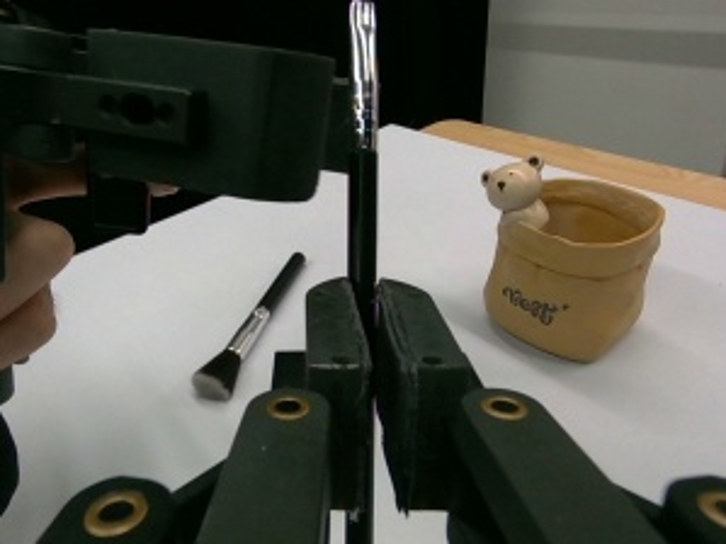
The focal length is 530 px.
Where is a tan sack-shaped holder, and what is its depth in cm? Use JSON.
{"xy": [562, 292], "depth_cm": 26.7}
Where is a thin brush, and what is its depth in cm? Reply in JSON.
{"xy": [217, 377], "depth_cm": 30.7}
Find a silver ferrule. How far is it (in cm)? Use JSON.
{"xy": [241, 343], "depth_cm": 33.5}
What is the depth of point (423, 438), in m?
0.073
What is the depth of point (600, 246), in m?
0.245
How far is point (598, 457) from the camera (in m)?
0.241
